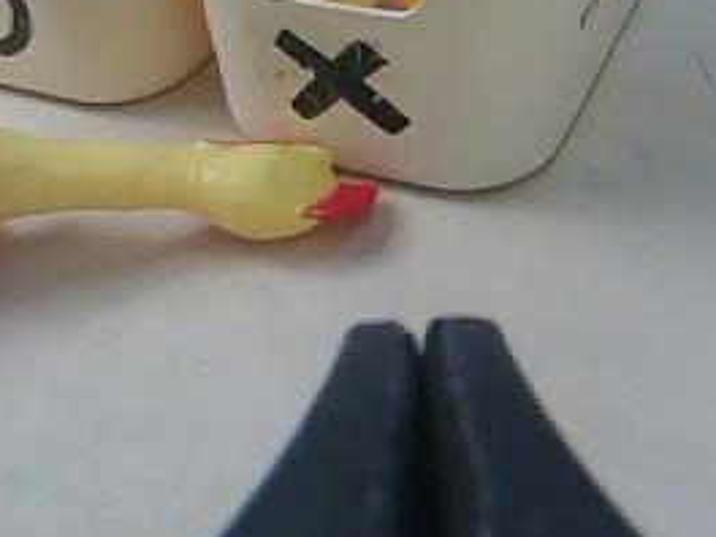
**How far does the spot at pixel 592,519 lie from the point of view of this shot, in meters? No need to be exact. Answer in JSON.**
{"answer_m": 0.09}

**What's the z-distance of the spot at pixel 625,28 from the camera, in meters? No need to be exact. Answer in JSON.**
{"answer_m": 0.65}

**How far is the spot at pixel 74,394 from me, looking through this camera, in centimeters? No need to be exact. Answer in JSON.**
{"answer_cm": 50}

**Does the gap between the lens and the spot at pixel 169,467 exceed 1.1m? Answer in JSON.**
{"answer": false}

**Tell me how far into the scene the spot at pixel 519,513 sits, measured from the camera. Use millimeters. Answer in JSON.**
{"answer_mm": 86}

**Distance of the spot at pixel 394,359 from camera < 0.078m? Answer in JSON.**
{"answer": false}

